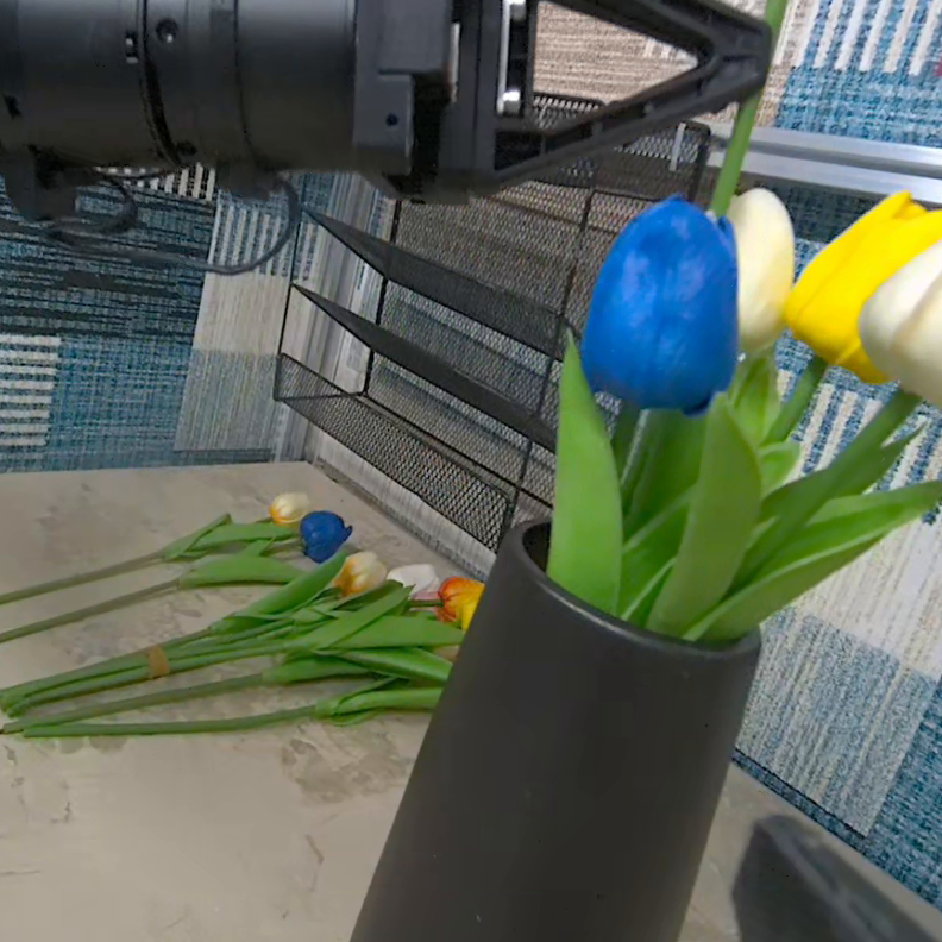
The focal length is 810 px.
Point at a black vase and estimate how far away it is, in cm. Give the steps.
Location: (528, 896)
Edges: (395, 818), (682, 920)
Size in pixels = √((682 - 395)² + (920 - 818)²) = 305 px
Physical size ≈ 8.1 cm
Depth = focal length · physical size / size in pixels = 810 · 8.1 / 305 = 21.5 cm
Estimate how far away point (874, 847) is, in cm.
52.8
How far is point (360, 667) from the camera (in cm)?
51.6
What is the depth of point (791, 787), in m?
0.569
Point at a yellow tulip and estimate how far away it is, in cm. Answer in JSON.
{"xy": [902, 227], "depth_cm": 19.8}
